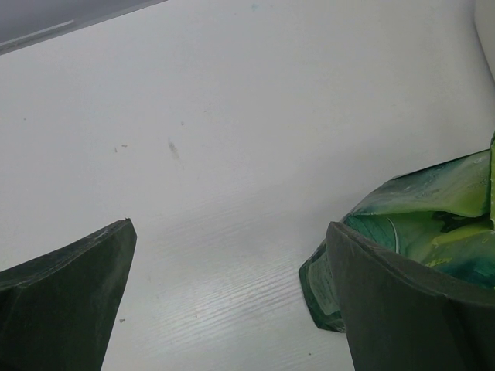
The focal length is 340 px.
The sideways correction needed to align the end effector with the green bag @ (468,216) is 11 cm right.
